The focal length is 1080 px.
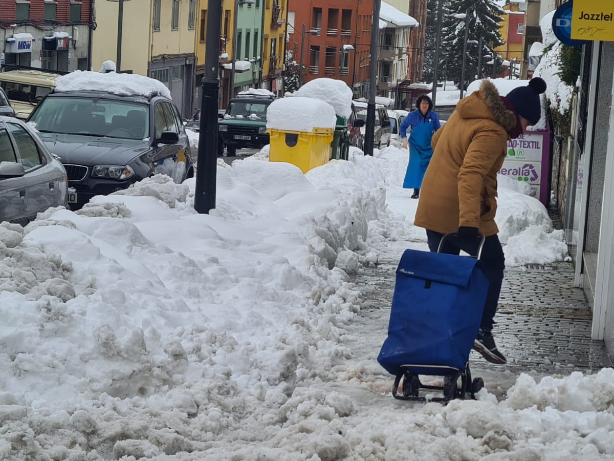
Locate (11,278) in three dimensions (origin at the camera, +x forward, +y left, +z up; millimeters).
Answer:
(5796, 1570, -254)

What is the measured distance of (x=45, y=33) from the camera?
132 feet

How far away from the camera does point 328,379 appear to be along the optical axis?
20.4ft

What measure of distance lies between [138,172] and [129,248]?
17.0 feet

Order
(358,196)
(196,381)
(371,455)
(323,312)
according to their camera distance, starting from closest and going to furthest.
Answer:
(371,455) → (196,381) → (323,312) → (358,196)

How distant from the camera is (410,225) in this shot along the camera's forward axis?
516 inches

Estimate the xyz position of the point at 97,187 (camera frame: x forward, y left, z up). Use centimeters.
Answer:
(1232, 237, 49)

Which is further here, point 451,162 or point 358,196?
point 358,196

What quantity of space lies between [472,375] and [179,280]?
6.65 ft

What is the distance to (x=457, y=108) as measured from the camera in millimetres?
6315

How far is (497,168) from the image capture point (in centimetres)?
635

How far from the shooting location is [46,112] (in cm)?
1374

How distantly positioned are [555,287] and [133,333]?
205 inches

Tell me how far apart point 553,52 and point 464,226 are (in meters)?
13.0

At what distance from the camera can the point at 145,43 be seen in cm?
5099

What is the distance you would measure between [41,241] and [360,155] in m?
15.8

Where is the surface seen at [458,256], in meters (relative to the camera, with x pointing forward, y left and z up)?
(5.71, -0.80, -0.14)

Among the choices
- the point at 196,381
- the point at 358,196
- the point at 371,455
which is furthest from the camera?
the point at 358,196

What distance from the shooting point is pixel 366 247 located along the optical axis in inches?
433

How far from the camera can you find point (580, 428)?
200 inches

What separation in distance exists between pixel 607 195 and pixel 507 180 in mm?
8648

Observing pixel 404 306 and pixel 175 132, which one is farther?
pixel 175 132

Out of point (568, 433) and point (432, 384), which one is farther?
point (432, 384)
